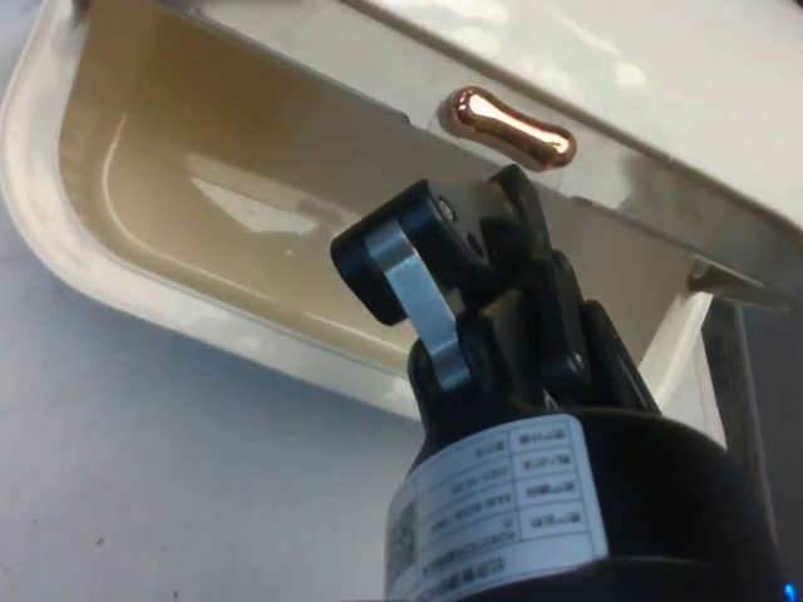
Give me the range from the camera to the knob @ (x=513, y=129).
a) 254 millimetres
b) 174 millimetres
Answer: a) 254 millimetres
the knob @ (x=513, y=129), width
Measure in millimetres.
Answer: 15 millimetres
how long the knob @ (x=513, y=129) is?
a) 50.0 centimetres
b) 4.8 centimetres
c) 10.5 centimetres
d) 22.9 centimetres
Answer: b) 4.8 centimetres
